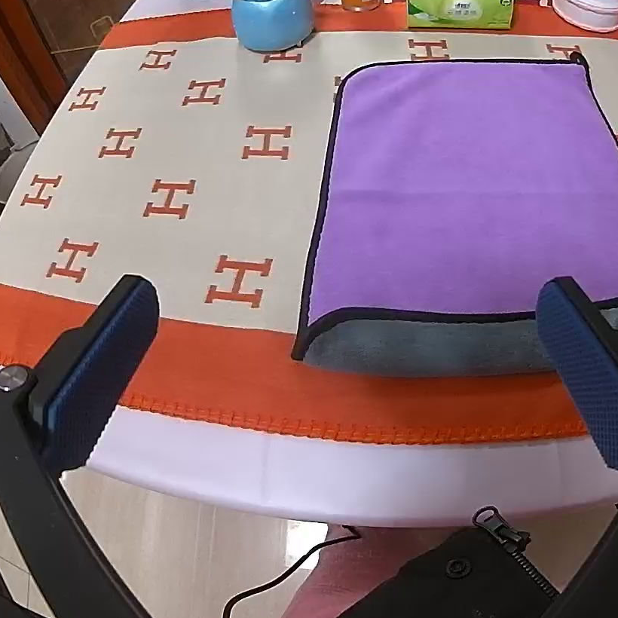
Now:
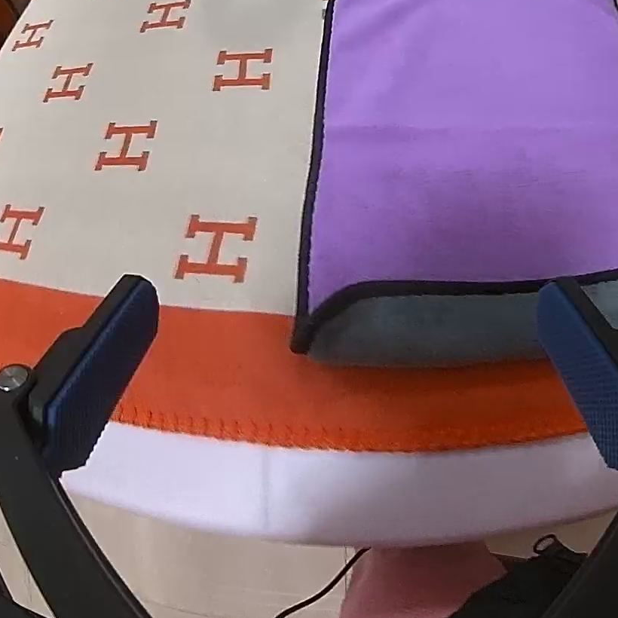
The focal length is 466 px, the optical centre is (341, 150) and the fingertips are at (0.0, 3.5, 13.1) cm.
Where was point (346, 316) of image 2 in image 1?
[334, 333]
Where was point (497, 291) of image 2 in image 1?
[463, 320]
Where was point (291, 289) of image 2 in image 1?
[295, 313]
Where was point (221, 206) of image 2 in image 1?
[245, 250]
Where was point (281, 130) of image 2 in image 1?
[297, 192]
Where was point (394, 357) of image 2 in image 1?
[373, 367]
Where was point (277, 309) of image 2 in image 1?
[284, 328]
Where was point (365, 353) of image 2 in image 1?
[349, 362]
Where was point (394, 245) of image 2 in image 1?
[380, 282]
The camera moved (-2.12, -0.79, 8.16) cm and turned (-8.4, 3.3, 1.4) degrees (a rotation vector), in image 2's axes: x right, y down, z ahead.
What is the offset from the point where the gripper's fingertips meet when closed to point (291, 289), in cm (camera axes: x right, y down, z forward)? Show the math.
Same point in image 1: (295, 313)
Lens distortion: too large to triangulate
Depth ≈ 26.8 cm
Right of the camera ≈ -3.0 cm
Down from the camera ≈ 8.3 cm
Offset = (right, down, depth) - fingertips = (-3.0, 8.3, 26.8) - (0.0, 3.5, 13.1) = (-3.0, 4.8, 13.7) cm
Would closing now pinch that exact spot? no
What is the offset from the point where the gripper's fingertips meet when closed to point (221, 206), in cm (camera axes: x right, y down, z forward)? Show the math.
Same point in image 1: (245, 250)
Lens distortion: small
Without the rotation = (245, 250) rotated by (8.4, -3.3, -1.4) degrees = (221, 184)
Disparity in y = 184 - 206 = -22 px
Pixels from centre = 184 - 150 = 34 px
Depth = (focal length × move down - pixels from centre × move ahead) / disparity = (466 × (-0.79) - 34 × 8.16) / (-22) = (-368.14 - 277.44) / (-22) = -645.58 / (-22) = 29.3 cm
Right of the camera ≈ -7.8 cm
Down from the camera ≈ 3.6 cm
Offset = (right, down, depth) - fingertips = (-7.8, 3.6, 29.3) - (0.0, 3.5, 13.1) = (-7.8, 0.1, 16.2) cm
Would closing now pinch that exact spot? no
